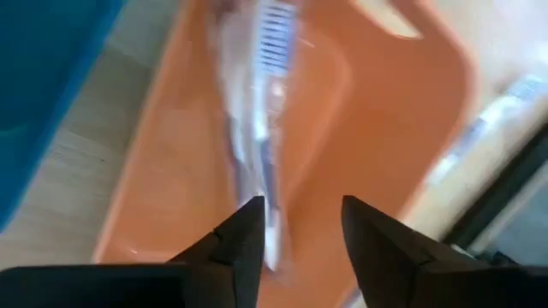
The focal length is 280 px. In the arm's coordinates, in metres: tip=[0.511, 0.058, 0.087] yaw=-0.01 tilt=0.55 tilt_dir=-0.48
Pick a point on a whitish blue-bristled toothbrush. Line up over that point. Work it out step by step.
Whitish blue-bristled toothbrush: at (261, 128)
Where the gripper would land: (256, 154)
Gap right in the picture: about 0.003 m
Gap up in the picture: about 0.014 m
Picture right, in the arm's axes = (cos(yaw), sin(yaw)) = (cos(-0.01), sin(-0.01)) = (1.000, -0.010)
Picture up, in the arm's axes = (-sin(yaw), cos(yaw)) = (0.010, 1.000)
Move = gap right * picture right + gap up * picture up = 0.003 * (1.000, -0.010) + 0.014 * (0.010, 1.000) = (0.003, 0.014) m
New position = tip + move = (0.511, 0.058) + (0.003, 0.014) = (0.514, 0.072) m
Length of the move = sqrt(0.003^2 + 0.014^2) = 0.014 m
Lined up before moving (within 0.02 m)? 0.014 < 0.02, so yes
